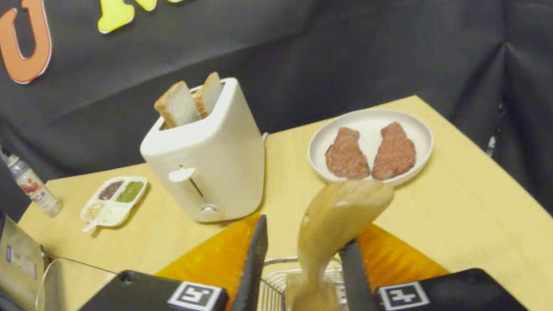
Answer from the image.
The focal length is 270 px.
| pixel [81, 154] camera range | 68.0 cm |
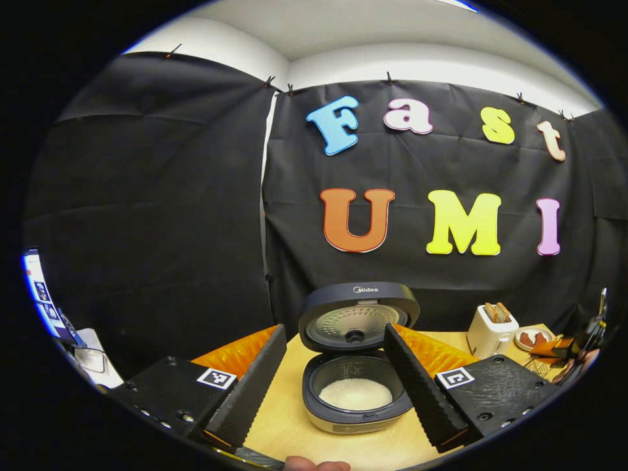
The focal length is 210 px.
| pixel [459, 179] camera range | 68.3 cm |
